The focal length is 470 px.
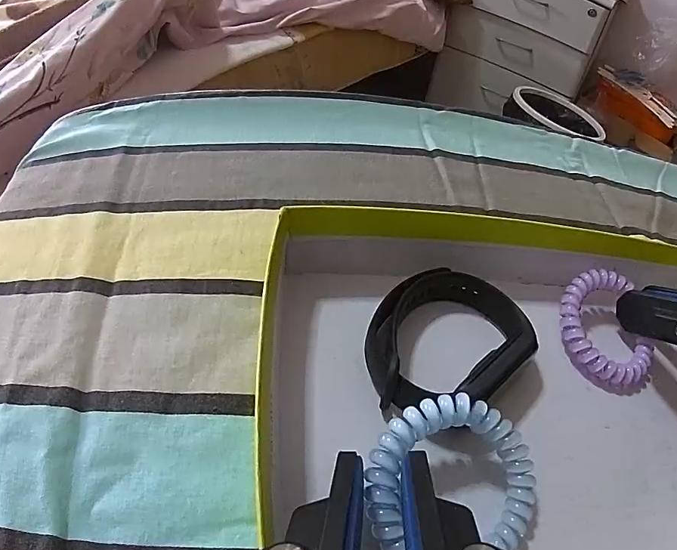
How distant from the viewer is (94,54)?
17.72 inches

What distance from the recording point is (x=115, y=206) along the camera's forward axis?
0.21 meters

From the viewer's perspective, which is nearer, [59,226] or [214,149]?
[59,226]

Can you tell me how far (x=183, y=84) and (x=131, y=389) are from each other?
59.3 cm

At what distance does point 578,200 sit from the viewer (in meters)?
0.26

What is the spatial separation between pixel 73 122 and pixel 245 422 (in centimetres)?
24.2

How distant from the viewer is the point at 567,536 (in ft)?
0.39

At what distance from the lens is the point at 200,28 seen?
0.64 metres

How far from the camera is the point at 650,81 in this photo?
3.845ft

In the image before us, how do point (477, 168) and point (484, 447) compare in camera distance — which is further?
point (477, 168)

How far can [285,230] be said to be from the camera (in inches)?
6.60

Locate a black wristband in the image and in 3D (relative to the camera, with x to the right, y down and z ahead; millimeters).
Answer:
(452, 329), at (44, 21, 174)

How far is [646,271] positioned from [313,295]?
16.4cm

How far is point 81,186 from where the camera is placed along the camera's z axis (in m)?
0.22

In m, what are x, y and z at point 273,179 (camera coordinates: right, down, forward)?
(-0.033, -0.049, 0.231)

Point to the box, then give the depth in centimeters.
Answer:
[270, 345], 13.5 centimeters

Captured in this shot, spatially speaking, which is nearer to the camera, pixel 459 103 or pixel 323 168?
pixel 323 168

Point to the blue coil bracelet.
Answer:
(488,465)

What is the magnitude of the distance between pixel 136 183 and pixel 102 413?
12.8cm

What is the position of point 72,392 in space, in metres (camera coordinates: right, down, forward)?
(-0.094, 0.037, 0.139)
